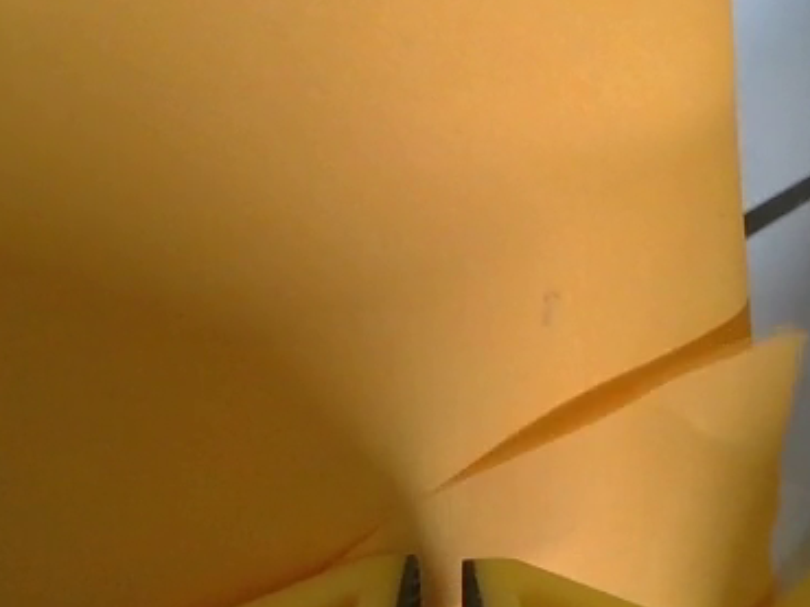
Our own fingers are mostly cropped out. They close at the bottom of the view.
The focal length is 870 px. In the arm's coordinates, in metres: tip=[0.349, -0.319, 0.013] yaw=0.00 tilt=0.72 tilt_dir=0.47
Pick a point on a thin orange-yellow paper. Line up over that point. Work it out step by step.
Thin orange-yellow paper: pixel (235, 128)
Going straight down, the gripper lands at: (423, 586)
Gap right in the picture ~ -0.022 m
Gap up in the picture ~ 0.049 m
Picture right, in the arm's axes = (cos(yaw), sin(yaw)) = (cos(0.00), sin(0.00)) = (1.000, 0.000)
Picture up, in the arm's axes = (-sin(yaw), cos(yaw)) = (0.000, 1.000)
Move = gap right * picture right + gap up * picture up = -0.022 * (1.000, 0.000) + 0.049 * (0.000, 1.000) = (-0.022, 0.049) m
New position = tip + move = (0.349, -0.319) + (-0.022, 0.049) = (0.327, -0.270) m
Distance to move = sqrt((-0.022)**2 + 0.049**2) = 0.054 m
Lined up to begin with (within 0.02 m)? 0.054 >= 0.02, so no
